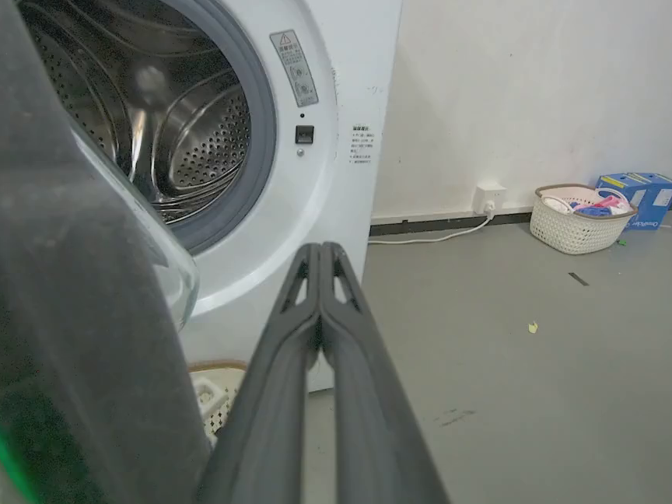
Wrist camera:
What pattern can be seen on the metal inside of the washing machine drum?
The metal is covered with many small round holes.
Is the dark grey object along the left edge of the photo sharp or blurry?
Blurry
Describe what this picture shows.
A gripper points toward an open white front-loading washing machine on a grey floor, with a light-coloured basket of items and blue packaging by the wall.
Could you work out the distance between the blue box at (641, 196) and the point at (551, 406)?
Estimated: 39 in.
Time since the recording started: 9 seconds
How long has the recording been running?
9 seconds
Please identify which of the point at (443, 206) and the point at (479, 103) is nearest the camera.
The point at (479, 103) is nearer the lens.
